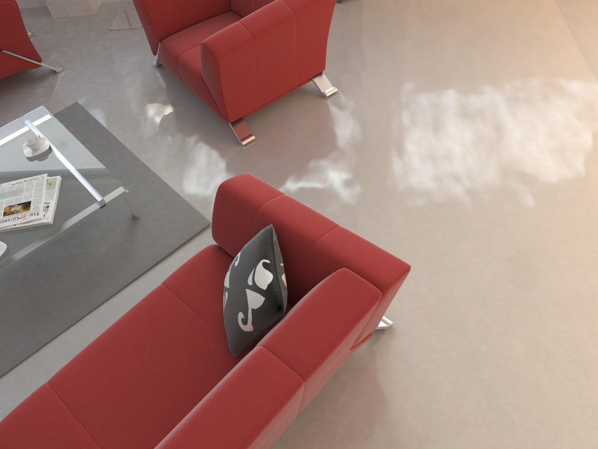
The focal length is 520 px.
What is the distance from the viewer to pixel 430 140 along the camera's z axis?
10.8 ft

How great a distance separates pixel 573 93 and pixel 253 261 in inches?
105

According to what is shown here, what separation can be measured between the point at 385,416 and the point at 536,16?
3370 millimetres

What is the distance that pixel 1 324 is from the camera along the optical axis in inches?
107

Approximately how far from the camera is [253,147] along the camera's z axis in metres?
3.40

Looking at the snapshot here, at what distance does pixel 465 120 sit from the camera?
3.37 metres

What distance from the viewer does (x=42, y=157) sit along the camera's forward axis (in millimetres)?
3079

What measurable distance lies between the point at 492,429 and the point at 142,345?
1505 millimetres

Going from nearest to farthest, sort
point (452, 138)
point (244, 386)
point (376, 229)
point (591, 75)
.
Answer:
1. point (244, 386)
2. point (376, 229)
3. point (452, 138)
4. point (591, 75)

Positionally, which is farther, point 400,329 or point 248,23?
point 248,23

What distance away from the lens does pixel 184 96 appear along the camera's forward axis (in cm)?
380

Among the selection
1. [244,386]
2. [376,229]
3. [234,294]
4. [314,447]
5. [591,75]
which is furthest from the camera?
[591,75]

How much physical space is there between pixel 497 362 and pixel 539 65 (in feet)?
7.59

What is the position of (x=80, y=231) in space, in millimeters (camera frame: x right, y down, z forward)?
(-1295, 43, 3066)

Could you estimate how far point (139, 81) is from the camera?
3972 millimetres

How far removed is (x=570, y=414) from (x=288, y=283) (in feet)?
4.34

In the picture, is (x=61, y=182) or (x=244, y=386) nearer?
(x=244, y=386)

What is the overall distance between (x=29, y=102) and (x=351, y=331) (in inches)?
133

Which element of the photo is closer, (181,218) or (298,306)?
(298,306)

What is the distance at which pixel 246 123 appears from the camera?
3553mm

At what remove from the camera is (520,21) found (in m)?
4.01

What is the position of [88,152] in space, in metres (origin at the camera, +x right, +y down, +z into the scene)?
(-1.25, -0.42, 3.07)

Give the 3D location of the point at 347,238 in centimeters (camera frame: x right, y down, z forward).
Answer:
(19, 5, 200)
